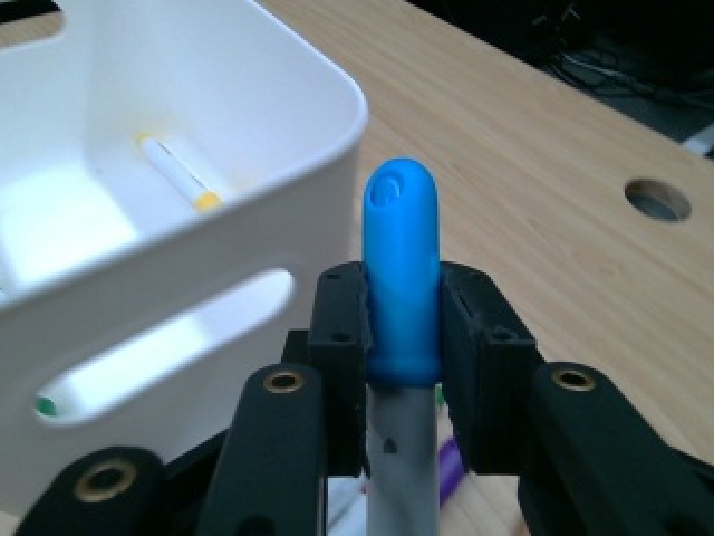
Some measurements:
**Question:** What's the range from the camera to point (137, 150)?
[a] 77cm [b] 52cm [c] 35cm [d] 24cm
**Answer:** [c]

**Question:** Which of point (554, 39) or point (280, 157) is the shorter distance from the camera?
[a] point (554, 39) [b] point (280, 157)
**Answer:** [b]

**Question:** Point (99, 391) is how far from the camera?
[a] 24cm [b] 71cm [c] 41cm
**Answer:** [a]

